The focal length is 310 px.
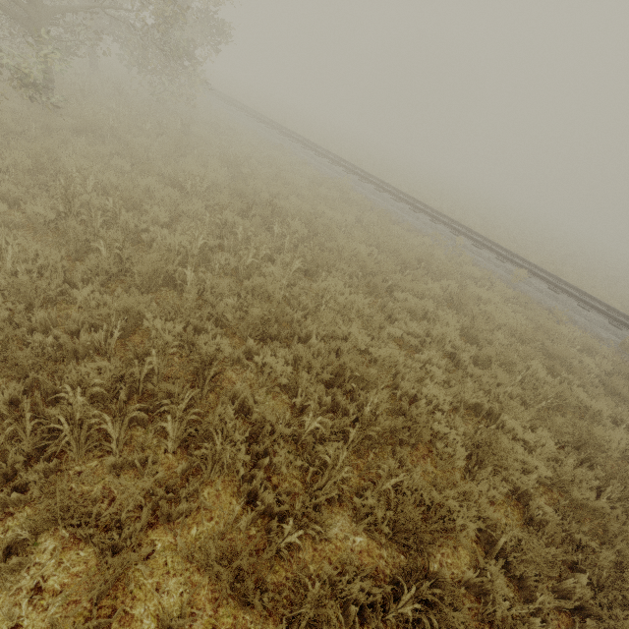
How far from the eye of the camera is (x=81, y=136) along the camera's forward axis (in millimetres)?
8109

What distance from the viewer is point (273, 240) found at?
7789 mm

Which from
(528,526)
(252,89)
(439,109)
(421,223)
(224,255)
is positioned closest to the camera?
(528,526)

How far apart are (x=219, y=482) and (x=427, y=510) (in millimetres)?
2534

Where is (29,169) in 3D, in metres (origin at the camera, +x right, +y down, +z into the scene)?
(-5.48, -2.79, 6.06)

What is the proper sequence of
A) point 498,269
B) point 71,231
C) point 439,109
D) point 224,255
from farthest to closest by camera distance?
point 439,109
point 498,269
point 224,255
point 71,231

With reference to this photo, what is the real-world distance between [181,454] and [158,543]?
2.60 ft

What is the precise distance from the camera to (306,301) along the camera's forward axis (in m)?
5.89

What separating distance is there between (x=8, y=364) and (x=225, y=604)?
2991 millimetres

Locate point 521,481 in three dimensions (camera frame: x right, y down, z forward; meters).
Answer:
(2.85, 2.29, 4.33)

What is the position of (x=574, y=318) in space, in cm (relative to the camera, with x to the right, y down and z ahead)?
(874, 15, 1057)

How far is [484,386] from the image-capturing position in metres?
5.70

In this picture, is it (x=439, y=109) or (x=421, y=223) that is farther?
(x=439, y=109)

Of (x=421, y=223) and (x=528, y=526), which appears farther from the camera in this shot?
(x=421, y=223)

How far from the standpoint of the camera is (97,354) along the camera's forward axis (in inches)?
152

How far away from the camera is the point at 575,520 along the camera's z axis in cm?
410

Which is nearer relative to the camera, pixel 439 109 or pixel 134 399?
pixel 134 399

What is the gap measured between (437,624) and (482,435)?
2.79 m
